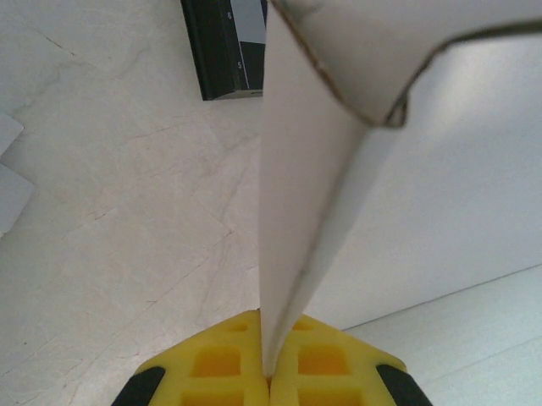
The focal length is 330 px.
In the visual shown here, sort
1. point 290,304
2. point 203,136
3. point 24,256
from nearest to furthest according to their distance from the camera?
point 290,304 → point 24,256 → point 203,136

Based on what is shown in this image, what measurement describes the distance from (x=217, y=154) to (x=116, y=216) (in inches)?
4.39

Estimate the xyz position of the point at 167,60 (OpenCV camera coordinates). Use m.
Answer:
(-0.082, -0.119, 0.273)

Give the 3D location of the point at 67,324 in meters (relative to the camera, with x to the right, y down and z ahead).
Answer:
(-0.129, 0.078, 0.214)

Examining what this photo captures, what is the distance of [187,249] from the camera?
28.7 cm

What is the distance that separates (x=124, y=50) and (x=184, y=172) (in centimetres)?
10.2

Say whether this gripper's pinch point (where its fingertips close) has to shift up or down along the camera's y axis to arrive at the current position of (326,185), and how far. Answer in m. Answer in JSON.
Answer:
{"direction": "up", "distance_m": 0.037}

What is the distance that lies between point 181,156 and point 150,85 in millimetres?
61

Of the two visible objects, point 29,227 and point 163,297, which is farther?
point 163,297

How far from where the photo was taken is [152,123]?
0.262 meters

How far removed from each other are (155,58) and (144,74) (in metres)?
0.018

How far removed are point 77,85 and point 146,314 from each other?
0.564 ft

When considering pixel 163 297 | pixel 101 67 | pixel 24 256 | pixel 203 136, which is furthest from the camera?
pixel 203 136

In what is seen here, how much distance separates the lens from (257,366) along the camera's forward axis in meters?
0.063

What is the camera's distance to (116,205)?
0.785 ft

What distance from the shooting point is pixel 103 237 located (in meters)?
0.232

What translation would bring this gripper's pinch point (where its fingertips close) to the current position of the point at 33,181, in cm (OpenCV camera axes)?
(-14.3, -4.9, 10.8)

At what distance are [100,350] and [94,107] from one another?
169mm

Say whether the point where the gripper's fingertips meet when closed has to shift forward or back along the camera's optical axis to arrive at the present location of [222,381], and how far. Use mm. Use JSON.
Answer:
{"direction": "back", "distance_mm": 34}

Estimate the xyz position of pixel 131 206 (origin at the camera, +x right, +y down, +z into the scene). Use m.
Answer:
(-0.101, 0.002, 0.248)

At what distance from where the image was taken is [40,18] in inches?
8.04

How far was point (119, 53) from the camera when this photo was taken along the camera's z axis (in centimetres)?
24.2

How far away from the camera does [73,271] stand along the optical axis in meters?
0.217

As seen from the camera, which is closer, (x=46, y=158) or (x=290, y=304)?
(x=290, y=304)

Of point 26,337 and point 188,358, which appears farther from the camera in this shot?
point 26,337

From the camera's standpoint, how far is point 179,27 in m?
0.282

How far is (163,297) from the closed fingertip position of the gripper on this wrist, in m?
0.198
